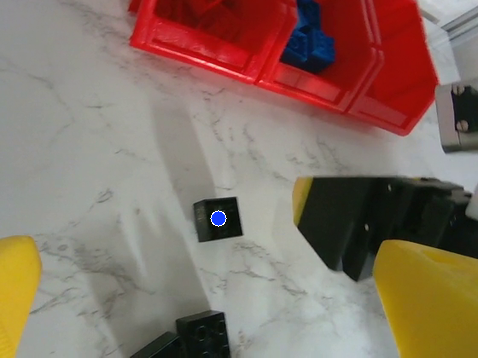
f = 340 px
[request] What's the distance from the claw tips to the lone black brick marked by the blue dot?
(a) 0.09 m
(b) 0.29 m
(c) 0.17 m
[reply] c
